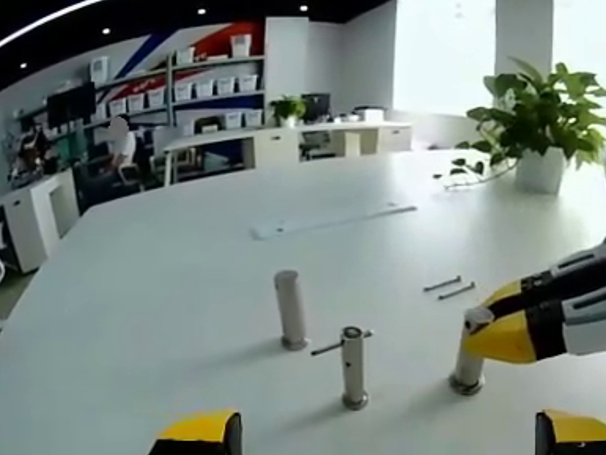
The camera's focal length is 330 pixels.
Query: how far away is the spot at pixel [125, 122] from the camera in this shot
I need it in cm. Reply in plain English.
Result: From the viewpoint of this photo, the spot at pixel [125, 122] is 393.6cm away.
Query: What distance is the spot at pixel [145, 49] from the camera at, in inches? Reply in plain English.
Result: From the viewpoint of this photo, the spot at pixel [145, 49] is 174.5in away.
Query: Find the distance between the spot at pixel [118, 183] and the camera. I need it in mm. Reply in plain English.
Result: The camera sees the spot at pixel [118, 183] at a depth of 3614mm.
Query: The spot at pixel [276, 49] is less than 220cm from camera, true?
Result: No
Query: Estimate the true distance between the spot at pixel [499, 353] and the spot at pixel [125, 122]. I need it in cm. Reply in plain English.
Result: The 3D distance between the spot at pixel [499, 353] and the spot at pixel [125, 122] comes to 483.9cm.
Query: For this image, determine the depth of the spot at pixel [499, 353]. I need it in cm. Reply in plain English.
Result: Relative to the camera, the spot at pixel [499, 353] sits at a depth of 15.7cm.
